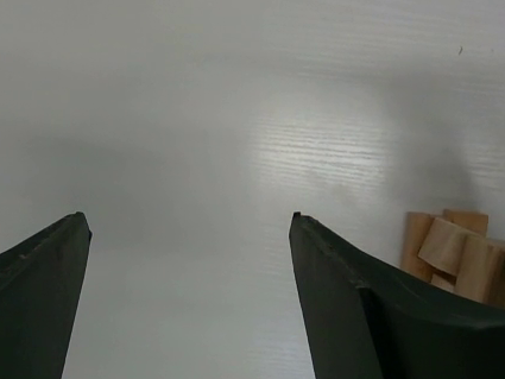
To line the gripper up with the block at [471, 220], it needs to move 7.4 in to the right.
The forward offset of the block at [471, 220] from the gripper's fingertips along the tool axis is 3.6 in.
